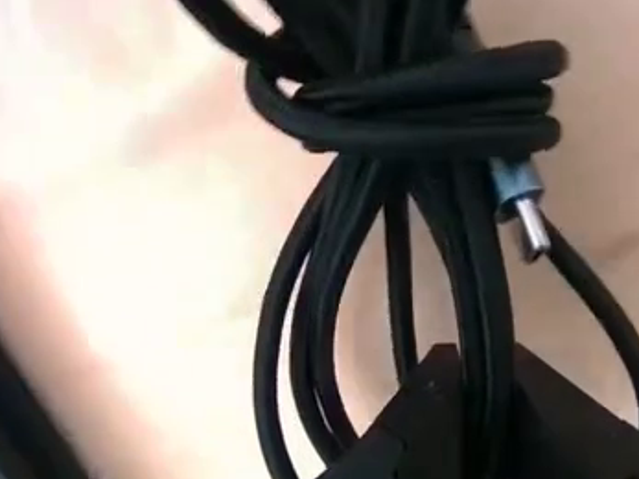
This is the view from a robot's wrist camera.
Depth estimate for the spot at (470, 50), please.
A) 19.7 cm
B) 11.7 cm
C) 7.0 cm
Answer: C
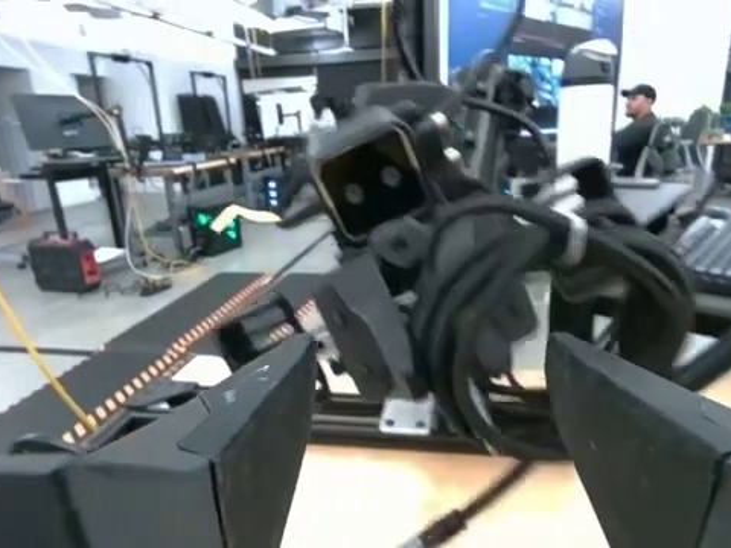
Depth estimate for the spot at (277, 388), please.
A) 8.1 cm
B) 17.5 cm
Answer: A
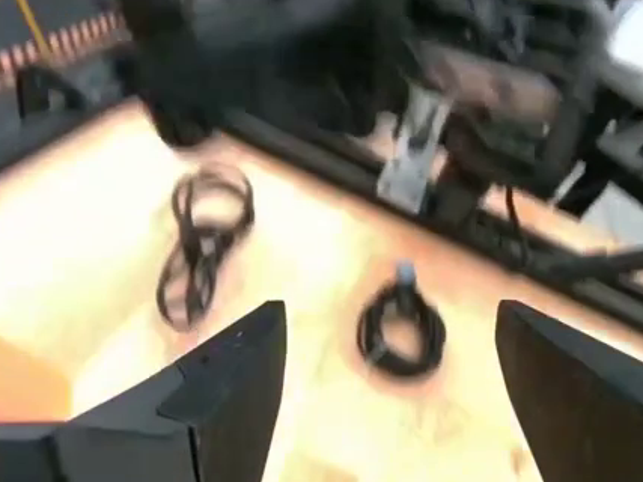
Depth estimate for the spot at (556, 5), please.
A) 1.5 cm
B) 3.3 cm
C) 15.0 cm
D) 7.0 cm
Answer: C
